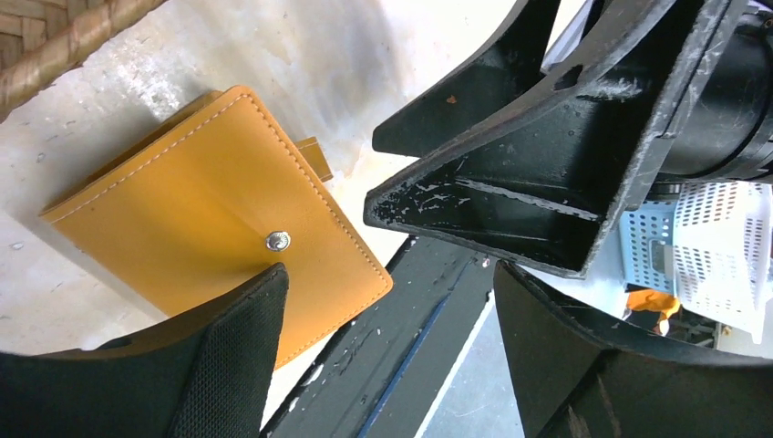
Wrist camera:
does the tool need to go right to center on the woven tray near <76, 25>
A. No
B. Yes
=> A
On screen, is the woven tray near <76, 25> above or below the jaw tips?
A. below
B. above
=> B
